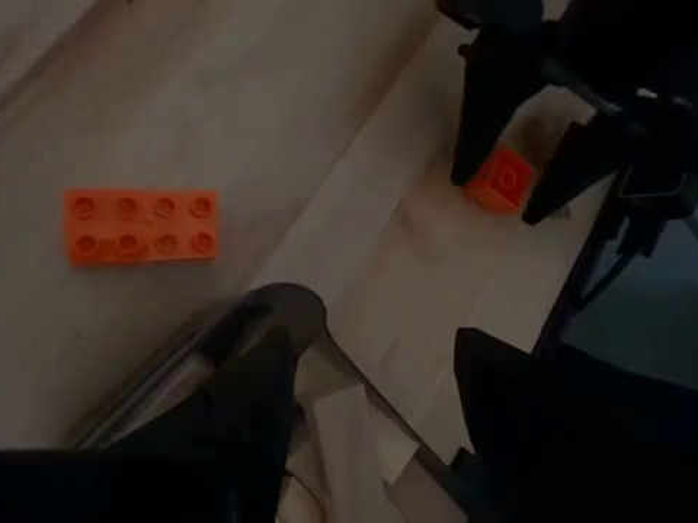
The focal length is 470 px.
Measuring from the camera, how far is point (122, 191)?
20.4 centimetres

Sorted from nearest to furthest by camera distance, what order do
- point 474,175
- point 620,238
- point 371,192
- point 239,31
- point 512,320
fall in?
point 239,31
point 371,192
point 474,175
point 512,320
point 620,238

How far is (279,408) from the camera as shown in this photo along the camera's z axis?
8.6 centimetres

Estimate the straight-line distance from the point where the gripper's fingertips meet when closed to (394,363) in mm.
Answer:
188

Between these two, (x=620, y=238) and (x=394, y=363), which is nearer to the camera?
(x=394, y=363)

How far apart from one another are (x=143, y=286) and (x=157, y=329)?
0.02m

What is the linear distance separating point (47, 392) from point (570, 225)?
0.35 m

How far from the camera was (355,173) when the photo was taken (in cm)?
27.8

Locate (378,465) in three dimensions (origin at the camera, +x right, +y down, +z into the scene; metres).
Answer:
(0.014, 0.095, 0.217)

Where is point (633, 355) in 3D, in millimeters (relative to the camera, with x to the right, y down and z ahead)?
(1176, 389, 1964)

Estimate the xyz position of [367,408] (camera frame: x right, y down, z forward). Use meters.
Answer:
(0.008, 0.067, 0.212)

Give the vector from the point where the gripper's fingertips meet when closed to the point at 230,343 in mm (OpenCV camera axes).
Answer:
(-55, 13, 78)

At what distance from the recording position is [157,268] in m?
0.23

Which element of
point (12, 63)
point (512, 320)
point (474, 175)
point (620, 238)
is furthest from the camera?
point (620, 238)

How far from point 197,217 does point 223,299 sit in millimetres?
48

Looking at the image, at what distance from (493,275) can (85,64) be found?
0.881 ft

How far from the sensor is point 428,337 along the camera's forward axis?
30.3 centimetres

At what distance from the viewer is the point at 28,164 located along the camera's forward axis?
20.4 centimetres

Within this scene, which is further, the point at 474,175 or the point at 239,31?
the point at 474,175

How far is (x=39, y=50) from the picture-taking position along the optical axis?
0.20 meters

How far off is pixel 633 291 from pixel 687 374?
1.777ft

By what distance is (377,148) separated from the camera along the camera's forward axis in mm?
284

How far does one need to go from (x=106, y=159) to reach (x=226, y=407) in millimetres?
194

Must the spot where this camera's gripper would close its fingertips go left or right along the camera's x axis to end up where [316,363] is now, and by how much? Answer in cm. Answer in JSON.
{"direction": "left", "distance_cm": 2.1}

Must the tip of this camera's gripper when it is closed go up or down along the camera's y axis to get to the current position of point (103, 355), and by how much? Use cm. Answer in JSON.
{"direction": "down", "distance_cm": 2.4}

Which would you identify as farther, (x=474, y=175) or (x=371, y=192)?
(x=474, y=175)

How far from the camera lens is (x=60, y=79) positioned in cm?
20.9
